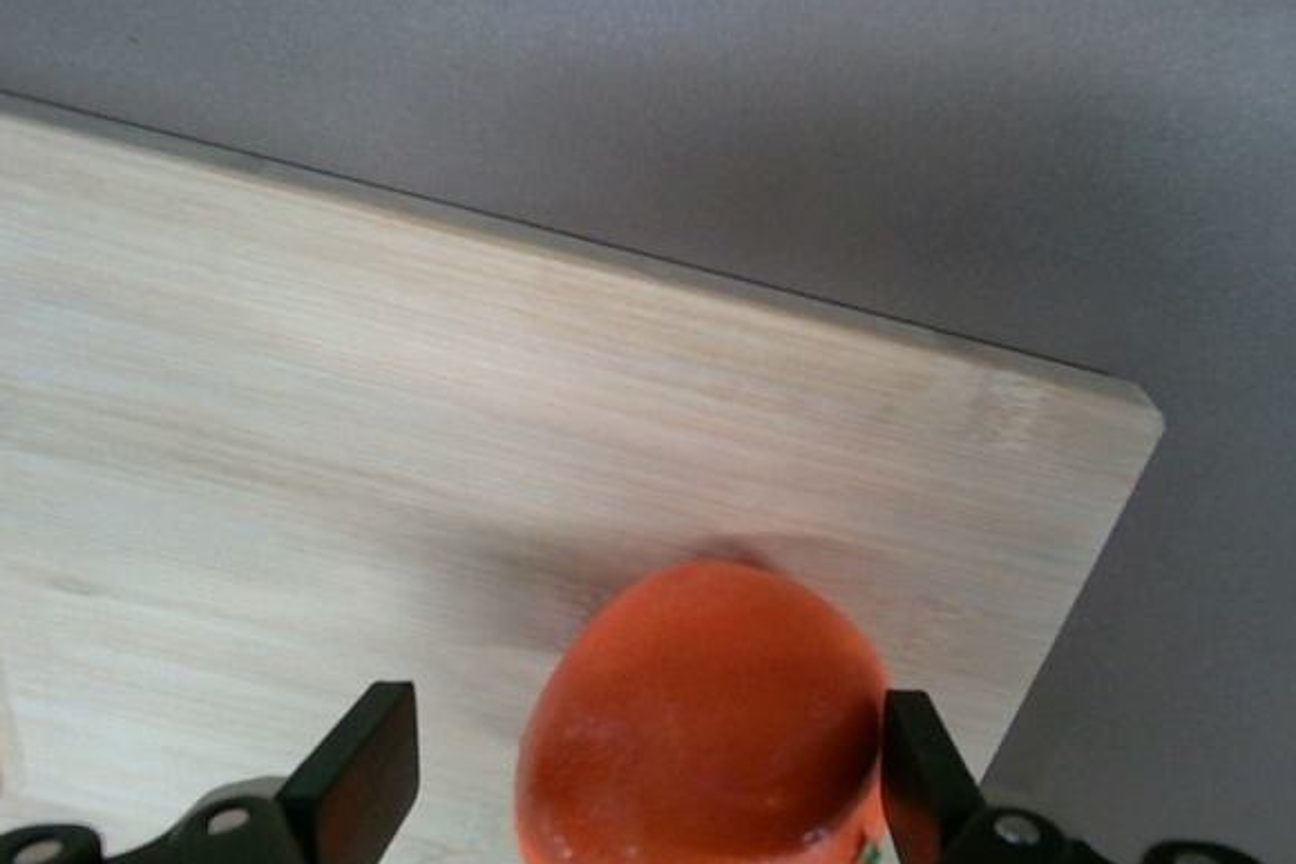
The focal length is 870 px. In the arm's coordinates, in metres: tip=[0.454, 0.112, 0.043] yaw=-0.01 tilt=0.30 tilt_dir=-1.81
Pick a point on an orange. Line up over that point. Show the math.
Orange: pixel (704, 753)
Going straight down, the gripper lands at: (649, 743)
Gap right in the picture ≈ 0.012 m
Gap up in the picture ≈ 0.019 m
Picture right, in the arm's axes = (cos(yaw), sin(yaw)) = (cos(-0.01), sin(-0.01)) = (1.000, -0.010)
Picture up, in the arm's axes = (-sin(yaw), cos(yaw)) = (0.010, 1.000)
Move = gap right × picture right + gap up × picture up = 0.012 × (1.000, -0.010) + 0.019 × (0.010, 1.000) = (0.012, 0.019) m
Goal = tip + move = (0.454, 0.112) + (0.012, 0.019) = (0.466, 0.131) m
Length of the move = √(0.012² + 0.019²) = 0.022 m
Lined up to begin with (within 0.02 m)? 0.022 ≥ 0.02, so no
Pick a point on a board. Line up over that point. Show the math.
Board: pixel (430, 429)
Going straight down, the gripper lands at: (649, 743)
Gap right in the picture ≈ -0.048 m
Gap up in the picture ≈ 0.051 m
Picture right, in the arm's axes = (cos(yaw), sin(yaw)) = (cos(-0.01), sin(-0.01)) = (1.000, -0.010)
Picture up, in the arm's axes = (-sin(yaw), cos(yaw)) = (0.010, 1.000)
Move = gap right × picture right + gap up × picture up = -0.048 × (1.000, -0.010) + 0.051 × (0.010, 1.000) = (-0.047, 0.051) m
Goal = tip + move = (0.454, 0.112) + (-0.047, 0.051) = (0.407, 0.163) m
Length of the move = √((-0.047)² + 0.051²) = 0.069 m
Lined up to begin with (within 0.02 m)? 0.069 ≥ 0.02, so no
